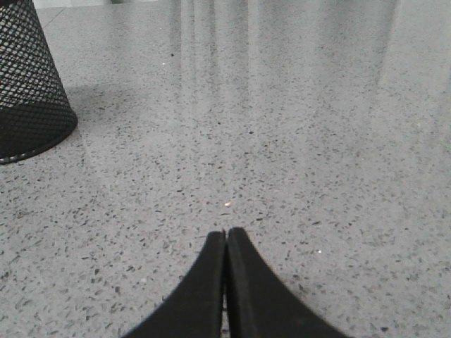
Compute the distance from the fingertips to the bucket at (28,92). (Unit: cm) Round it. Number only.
18
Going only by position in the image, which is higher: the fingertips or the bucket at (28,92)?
the bucket at (28,92)
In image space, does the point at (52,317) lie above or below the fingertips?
below
